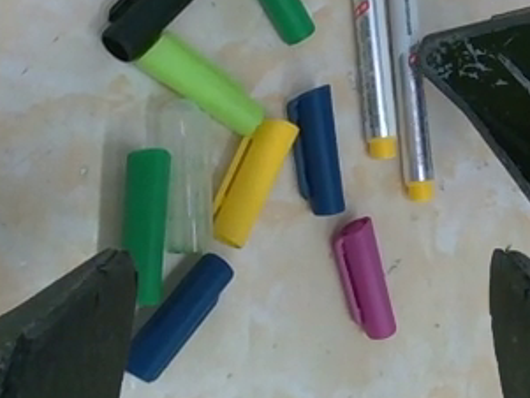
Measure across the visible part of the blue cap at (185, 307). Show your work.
Physical span ≈ 4.0 cm
Endpoints: (133, 373), (223, 260)
Apparent span = √((223 - 133)² + (373 - 260)²) = 144 px
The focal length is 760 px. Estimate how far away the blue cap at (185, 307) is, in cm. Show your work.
Distance = focal length × physical span / apparent span = 760 × 4.0 / 144 = 21.1 cm
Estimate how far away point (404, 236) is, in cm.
28.2
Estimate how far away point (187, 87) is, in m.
0.217
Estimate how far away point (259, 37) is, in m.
0.242
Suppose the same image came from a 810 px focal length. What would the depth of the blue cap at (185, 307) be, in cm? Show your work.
Distance = focal length × physical span / apparent span = 810 × 4.0 / 144 = 22.5 cm
